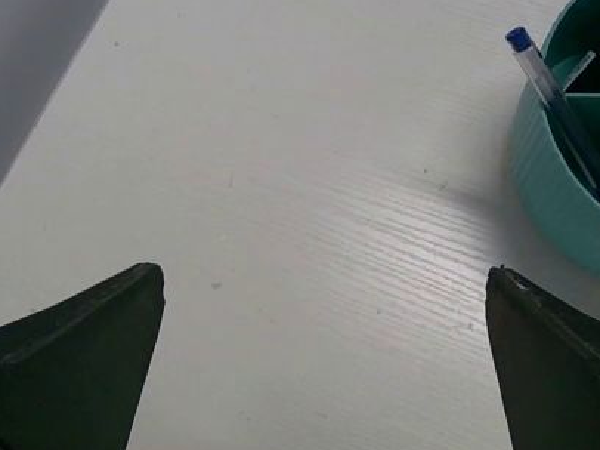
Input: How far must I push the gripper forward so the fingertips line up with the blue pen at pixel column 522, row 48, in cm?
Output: Around 12 centimeters to go.
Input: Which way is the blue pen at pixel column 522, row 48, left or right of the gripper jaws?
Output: I'm going with right.
